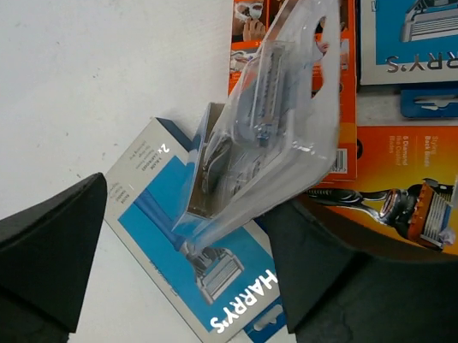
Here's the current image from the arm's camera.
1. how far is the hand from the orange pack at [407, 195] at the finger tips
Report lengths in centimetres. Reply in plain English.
I estimate 19.5 centimeters.
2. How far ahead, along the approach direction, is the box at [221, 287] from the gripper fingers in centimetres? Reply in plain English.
Something like 0.5 centimeters.
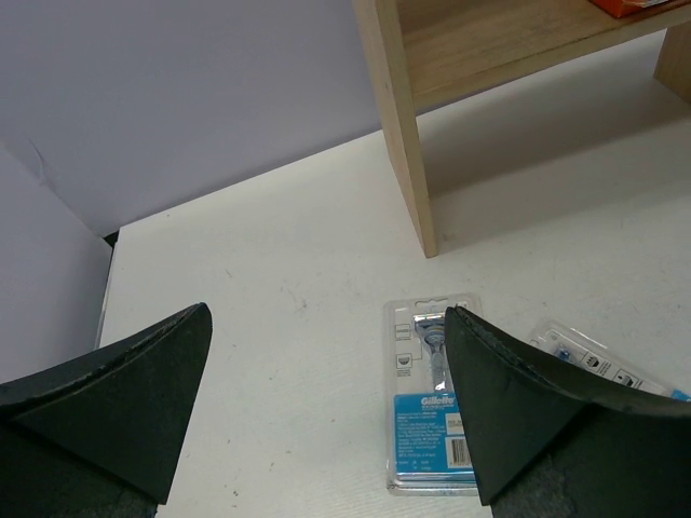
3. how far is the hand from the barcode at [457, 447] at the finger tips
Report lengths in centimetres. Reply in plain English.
I estimate 26.7 centimeters.
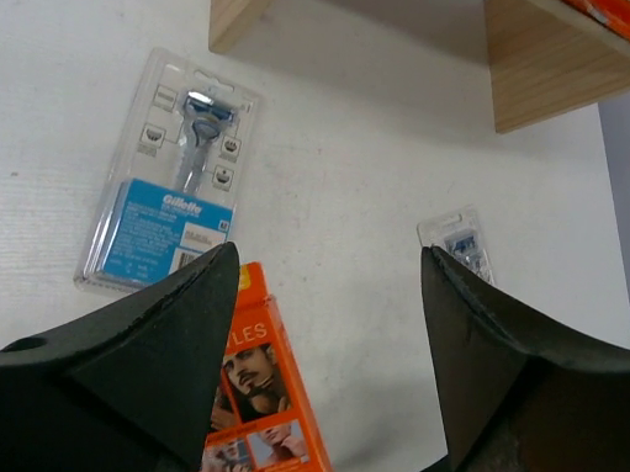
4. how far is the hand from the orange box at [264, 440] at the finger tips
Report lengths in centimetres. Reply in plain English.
I estimate 17.2 centimeters.
